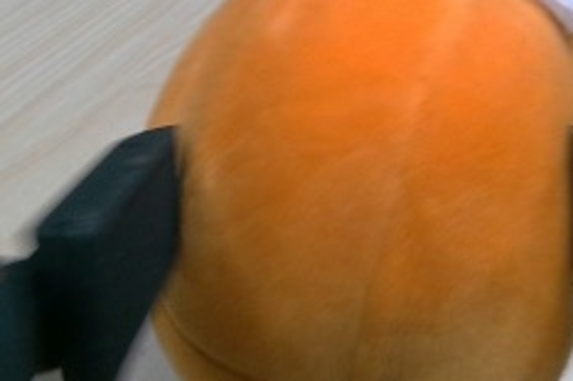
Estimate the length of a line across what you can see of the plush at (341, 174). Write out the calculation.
Actual size: about 6.4 cm
Endpoints: (183, 174), (571, 174)
Size in the image = 571 - 183 = 388 px
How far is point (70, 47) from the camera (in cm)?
26.3
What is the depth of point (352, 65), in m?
0.081
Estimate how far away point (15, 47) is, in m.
0.263
